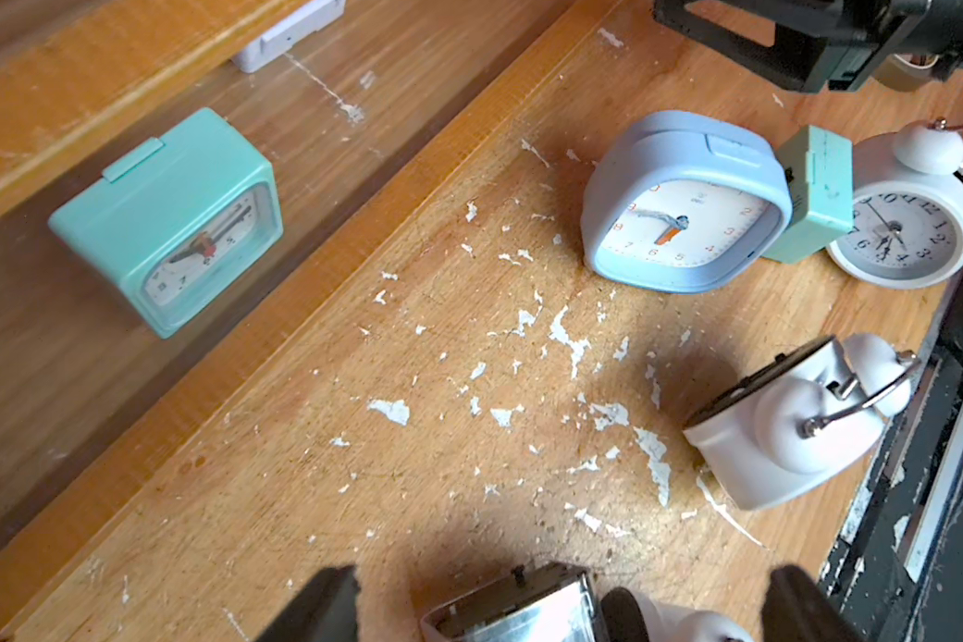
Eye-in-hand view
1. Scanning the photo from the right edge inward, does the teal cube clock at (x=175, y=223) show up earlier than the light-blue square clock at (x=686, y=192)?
no
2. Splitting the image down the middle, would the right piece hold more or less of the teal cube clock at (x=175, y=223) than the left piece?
less
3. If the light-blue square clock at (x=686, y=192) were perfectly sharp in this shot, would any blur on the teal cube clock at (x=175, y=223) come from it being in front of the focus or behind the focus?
in front of the focus
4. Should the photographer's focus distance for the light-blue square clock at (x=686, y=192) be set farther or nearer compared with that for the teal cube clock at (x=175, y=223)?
farther
